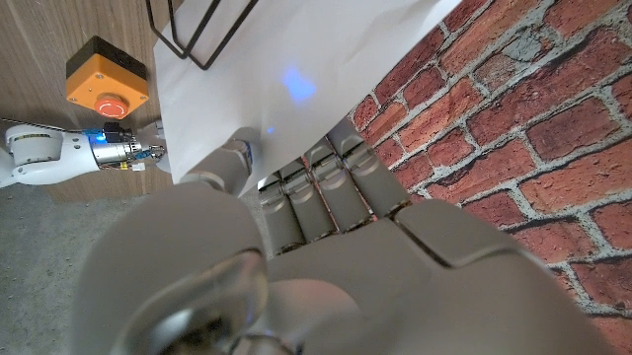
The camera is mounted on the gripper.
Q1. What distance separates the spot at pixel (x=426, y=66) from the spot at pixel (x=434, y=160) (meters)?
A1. Between the spot at pixel (x=426, y=66) and the spot at pixel (x=434, y=160), the distance is 0.190 meters.

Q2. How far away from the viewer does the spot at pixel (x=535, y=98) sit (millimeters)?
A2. The spot at pixel (x=535, y=98) lies at roughly 352 millimeters from the camera.

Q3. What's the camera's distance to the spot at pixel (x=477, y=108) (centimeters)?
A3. From where the picture was taken, the spot at pixel (x=477, y=108) is about 41.2 centimeters away.

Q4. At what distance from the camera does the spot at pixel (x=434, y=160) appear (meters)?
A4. From where the picture was taken, the spot at pixel (x=434, y=160) is about 0.489 meters away.

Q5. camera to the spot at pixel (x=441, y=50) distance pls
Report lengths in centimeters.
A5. Seen from the camera, the spot at pixel (x=441, y=50) lies at a depth of 45.3 centimeters.

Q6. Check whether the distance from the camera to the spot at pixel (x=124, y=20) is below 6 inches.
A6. No

